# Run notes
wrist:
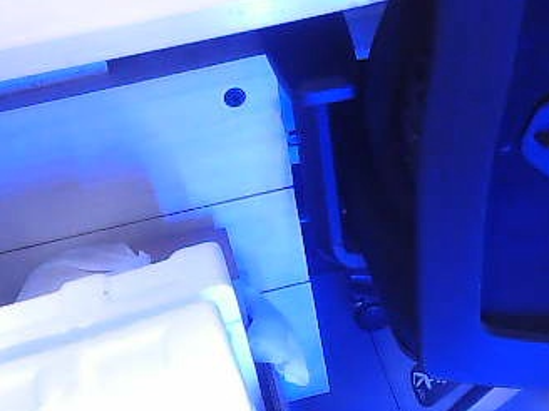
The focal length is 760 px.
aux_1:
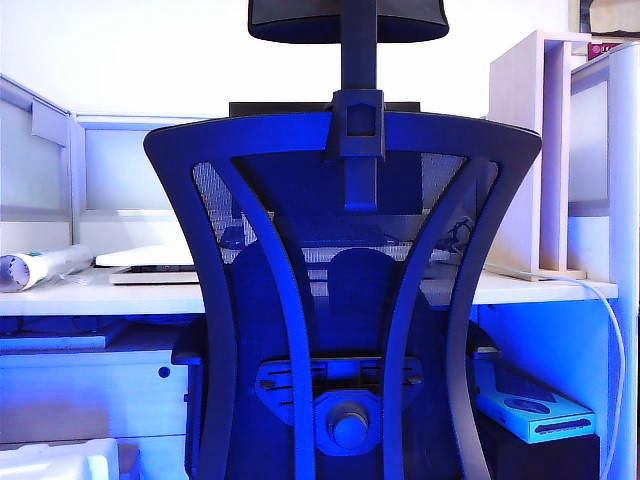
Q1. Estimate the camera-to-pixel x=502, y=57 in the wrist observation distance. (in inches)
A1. 18.1

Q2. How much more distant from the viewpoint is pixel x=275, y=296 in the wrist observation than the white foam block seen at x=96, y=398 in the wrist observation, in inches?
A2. 14.6

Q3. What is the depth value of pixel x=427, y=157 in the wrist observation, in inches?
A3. 21.1

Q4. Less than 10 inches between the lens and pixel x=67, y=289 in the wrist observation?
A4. nope

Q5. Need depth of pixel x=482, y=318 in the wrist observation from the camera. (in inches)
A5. 25.2

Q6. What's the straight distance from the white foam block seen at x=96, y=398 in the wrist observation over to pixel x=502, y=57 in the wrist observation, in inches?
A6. 15.0

